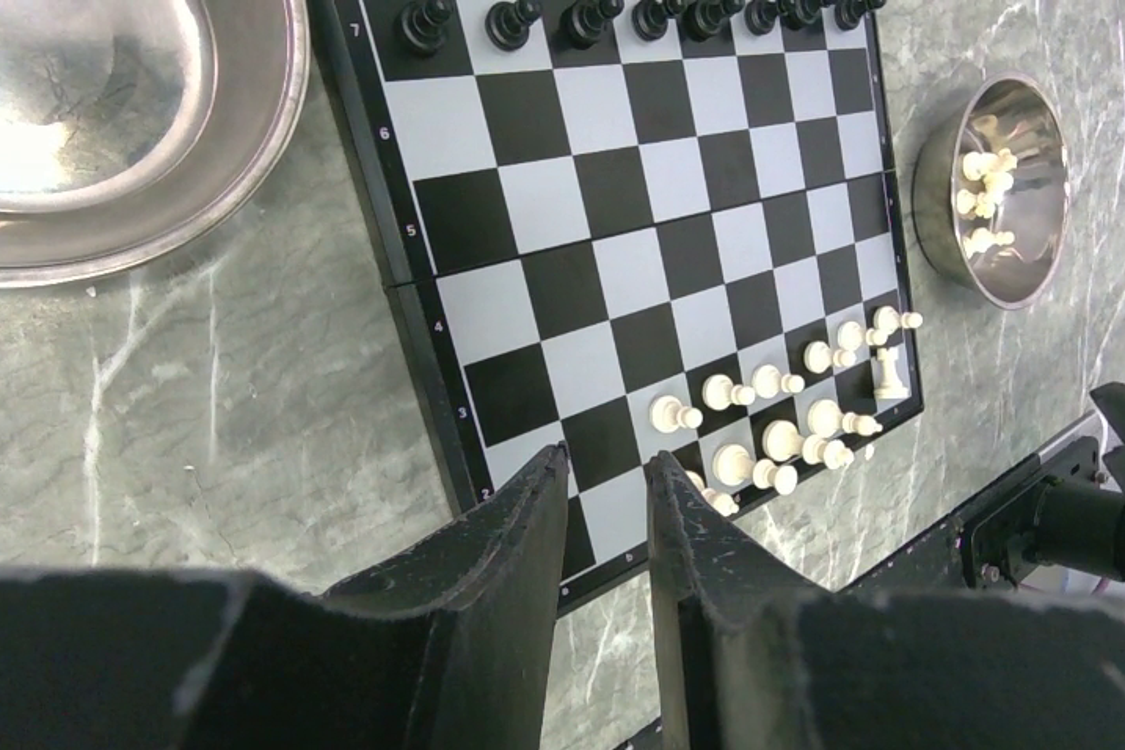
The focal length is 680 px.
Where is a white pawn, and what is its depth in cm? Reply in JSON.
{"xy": [675, 416], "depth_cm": 28.2}
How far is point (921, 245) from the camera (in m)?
0.412
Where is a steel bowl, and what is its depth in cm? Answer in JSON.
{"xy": [1008, 118], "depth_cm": 42.4}
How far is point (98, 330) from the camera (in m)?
0.194
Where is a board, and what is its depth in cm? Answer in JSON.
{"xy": [633, 203], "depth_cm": 27.5}
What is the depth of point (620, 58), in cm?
26.6
